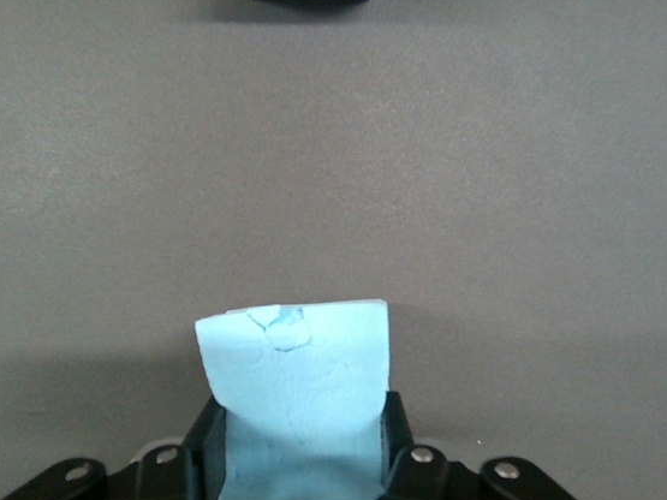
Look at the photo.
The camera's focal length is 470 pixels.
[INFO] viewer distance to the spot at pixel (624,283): 22 centimeters.
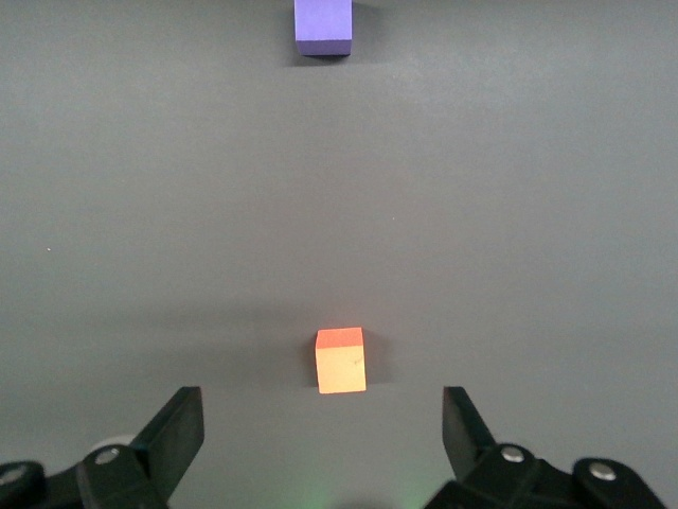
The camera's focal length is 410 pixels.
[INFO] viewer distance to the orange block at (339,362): 52 centimeters.
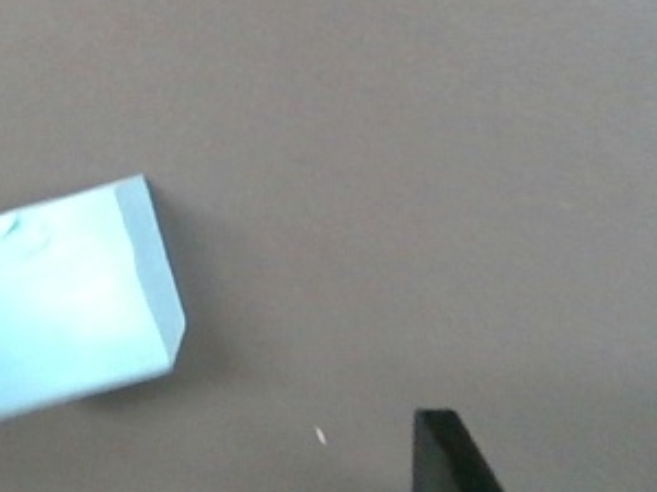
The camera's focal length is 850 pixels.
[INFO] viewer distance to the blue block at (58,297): 23 centimeters.
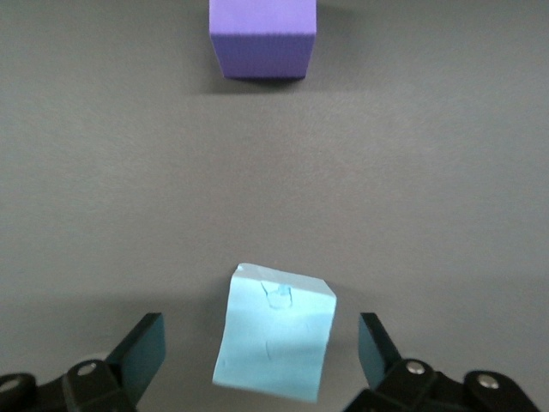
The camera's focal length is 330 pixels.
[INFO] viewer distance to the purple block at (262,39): 20 centimeters.
